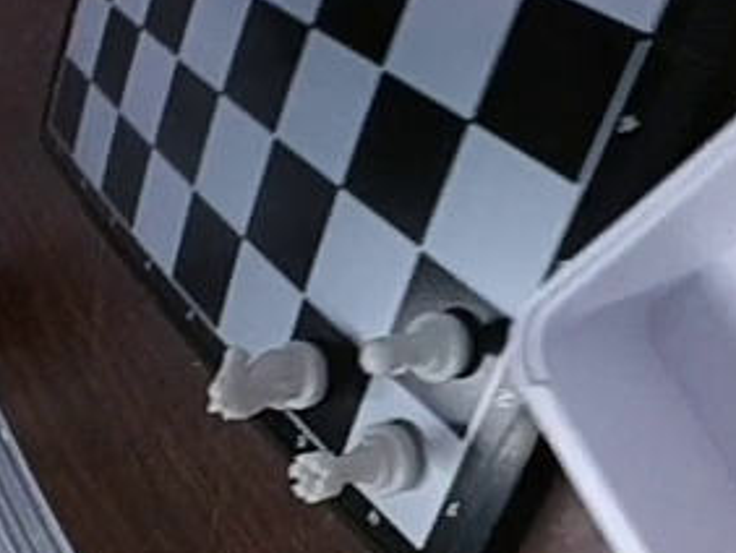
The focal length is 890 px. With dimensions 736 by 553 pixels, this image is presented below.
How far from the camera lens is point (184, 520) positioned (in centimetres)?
32.3

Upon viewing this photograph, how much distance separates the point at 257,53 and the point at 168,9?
60 millimetres

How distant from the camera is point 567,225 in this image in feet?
0.562

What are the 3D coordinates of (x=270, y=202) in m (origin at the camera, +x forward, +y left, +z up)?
(0.243, 0.027, 0.020)

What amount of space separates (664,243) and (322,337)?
108 mm

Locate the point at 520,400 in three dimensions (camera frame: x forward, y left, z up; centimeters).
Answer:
(18.2, -3.2, -2.6)

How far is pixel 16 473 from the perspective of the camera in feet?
1.531

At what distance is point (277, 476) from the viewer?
27.5 centimetres

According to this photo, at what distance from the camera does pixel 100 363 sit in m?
0.370

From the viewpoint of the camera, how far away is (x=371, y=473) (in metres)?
0.201

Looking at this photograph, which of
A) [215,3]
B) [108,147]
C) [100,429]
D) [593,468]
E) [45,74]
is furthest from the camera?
[45,74]

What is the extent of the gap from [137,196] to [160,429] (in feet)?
0.295

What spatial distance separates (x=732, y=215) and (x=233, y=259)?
153 millimetres

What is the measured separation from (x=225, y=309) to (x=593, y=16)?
0.143m

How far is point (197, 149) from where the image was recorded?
10.66 inches

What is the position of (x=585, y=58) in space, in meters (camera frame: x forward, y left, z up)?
(0.166, -0.042, 0.043)

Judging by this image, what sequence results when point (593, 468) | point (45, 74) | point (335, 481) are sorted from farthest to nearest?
1. point (45, 74)
2. point (335, 481)
3. point (593, 468)

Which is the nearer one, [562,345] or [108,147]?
[562,345]

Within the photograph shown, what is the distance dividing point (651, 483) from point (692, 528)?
1.1cm

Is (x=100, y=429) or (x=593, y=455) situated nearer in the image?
(x=593, y=455)

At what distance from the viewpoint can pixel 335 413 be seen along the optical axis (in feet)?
0.742

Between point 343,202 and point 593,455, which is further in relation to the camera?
point 343,202

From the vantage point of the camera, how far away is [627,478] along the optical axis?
14.2 centimetres
